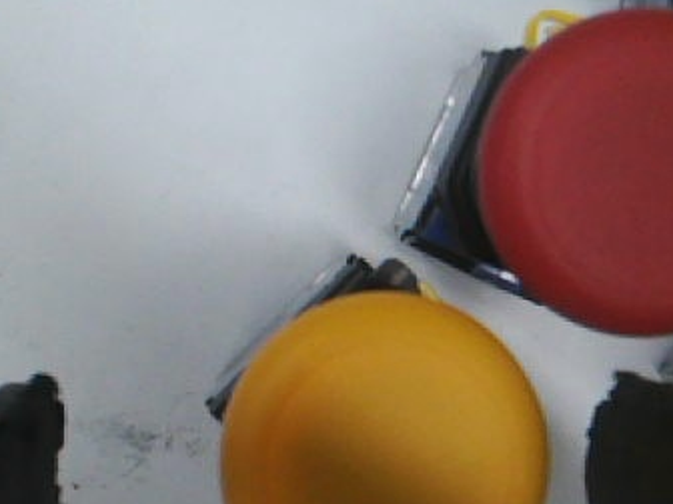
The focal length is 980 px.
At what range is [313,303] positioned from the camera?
0.18 meters

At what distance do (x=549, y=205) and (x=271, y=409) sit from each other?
0.04 m

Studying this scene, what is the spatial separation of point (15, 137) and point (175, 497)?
0.240 feet

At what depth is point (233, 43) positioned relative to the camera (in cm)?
18.5

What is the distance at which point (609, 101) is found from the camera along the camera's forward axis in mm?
113

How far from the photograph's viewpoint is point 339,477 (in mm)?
112

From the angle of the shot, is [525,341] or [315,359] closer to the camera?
[315,359]

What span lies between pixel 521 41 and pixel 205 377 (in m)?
0.09

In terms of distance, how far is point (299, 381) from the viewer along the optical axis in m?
0.11

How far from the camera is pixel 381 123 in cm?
18.7

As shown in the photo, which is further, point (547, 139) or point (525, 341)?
point (525, 341)

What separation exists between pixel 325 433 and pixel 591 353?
96 mm

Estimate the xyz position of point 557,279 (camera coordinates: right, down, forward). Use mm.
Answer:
(26, 3, 115)

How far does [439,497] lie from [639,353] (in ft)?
0.31

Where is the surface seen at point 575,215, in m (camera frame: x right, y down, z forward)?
(0.028, -0.004, 0.114)

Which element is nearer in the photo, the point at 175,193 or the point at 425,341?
the point at 425,341

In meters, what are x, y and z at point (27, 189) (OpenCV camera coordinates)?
(-0.057, -0.012, 0.182)

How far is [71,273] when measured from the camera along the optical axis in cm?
18.3

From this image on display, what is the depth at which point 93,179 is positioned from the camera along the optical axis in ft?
0.60

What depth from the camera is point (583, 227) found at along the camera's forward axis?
11.4 centimetres
